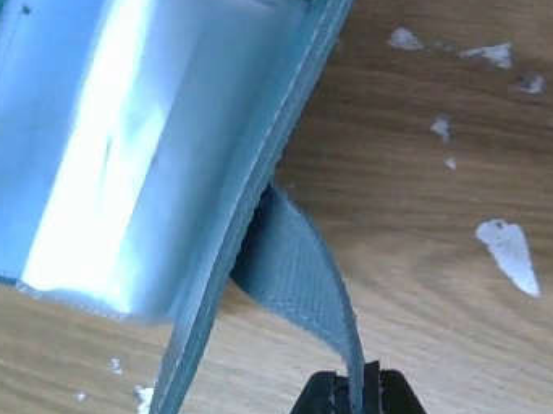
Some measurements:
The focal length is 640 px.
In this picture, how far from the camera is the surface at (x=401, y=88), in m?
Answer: roughly 0.167 metres
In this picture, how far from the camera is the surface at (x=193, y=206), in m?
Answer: roughly 0.156 metres
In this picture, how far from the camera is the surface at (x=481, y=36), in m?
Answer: roughly 0.158 metres
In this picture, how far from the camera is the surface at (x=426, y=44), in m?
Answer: roughly 0.164 metres
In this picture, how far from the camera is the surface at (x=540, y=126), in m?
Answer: roughly 0.154 metres
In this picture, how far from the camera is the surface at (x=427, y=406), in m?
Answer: roughly 0.170 metres
